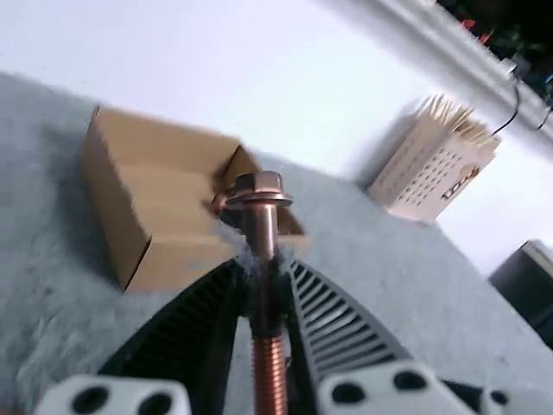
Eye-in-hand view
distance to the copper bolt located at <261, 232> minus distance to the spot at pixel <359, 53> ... -38.4 cm.
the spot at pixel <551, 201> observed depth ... 100.1 cm.
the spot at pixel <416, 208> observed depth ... 66.0 cm.
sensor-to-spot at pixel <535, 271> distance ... 114.3 cm.
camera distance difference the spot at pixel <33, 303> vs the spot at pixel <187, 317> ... 11.9 cm.
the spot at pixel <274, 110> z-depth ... 52.4 cm.
